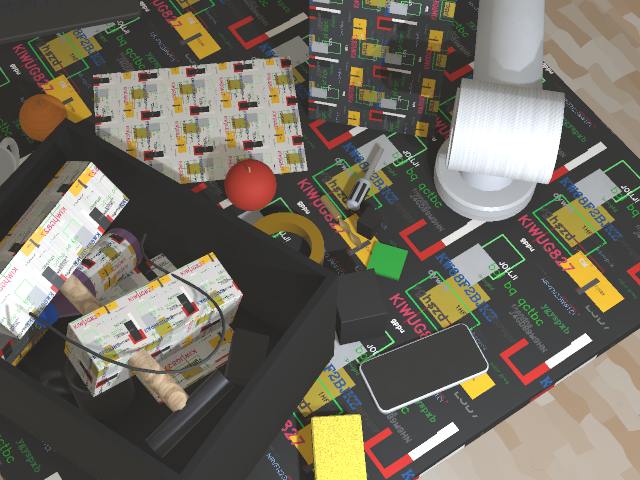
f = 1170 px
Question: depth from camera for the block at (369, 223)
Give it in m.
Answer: 1.59 meters

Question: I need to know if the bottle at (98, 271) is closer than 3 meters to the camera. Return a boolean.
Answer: True

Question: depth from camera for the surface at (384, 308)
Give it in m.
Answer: 1.49 meters

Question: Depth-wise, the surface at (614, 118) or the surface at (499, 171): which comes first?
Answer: The surface at (499, 171)

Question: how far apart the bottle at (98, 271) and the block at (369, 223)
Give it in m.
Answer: 0.38 meters

